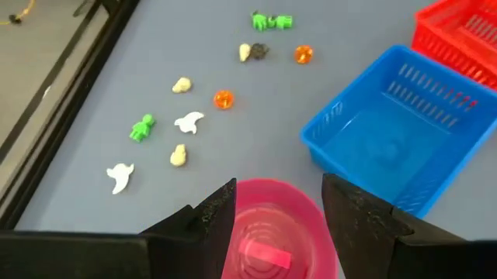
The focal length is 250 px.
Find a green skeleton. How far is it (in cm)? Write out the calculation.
Pixel: (140, 132)
Edges: (132, 138), (153, 119)
Size in pixels = √((153 - 132)² + (138 - 119)²) = 28 px
True size ≈ 3.4 cm
Distance from the camera = focal length × true size / size in pixels = 250 × 3.4 / 28 = 30.4 cm
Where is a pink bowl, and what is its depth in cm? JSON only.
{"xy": [282, 248], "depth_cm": 23.2}
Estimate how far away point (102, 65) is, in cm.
36.8
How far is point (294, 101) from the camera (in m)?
0.308
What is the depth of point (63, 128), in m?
0.317
